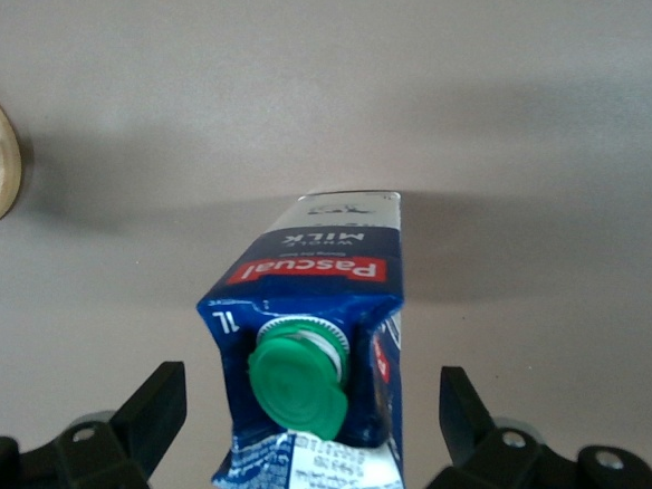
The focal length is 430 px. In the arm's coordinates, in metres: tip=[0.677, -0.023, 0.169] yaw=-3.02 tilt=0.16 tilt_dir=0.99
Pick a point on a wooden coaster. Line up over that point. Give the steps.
Wooden coaster: at (0, 164)
Spot straight below the gripper: (313, 389)
Offset right in the picture ~ -0.270 m
Offset up in the picture ~ 0.076 m
Picture right, in the arm's axes = (cos(yaw), sin(yaw)) = (cos(-3.02), sin(-3.02)) = (-0.993, -0.121)
Picture up, in the arm's axes = (-sin(yaw), cos(yaw)) = (0.121, -0.993)
Move = offset right * picture right + offset up * picture up = -0.270 * (-0.993, -0.121) + 0.076 * (0.121, -0.993) = (0.277, -0.043) m
Target = tip + move = (0.677, -0.023) + (0.277, -0.043) = (0.954, -0.066) m
Length of the move = sqrt(0.277**2 + (-0.043)**2) = 0.280 m
Lined up to begin with (within 0.02 m)? 0.280 >= 0.02, so no
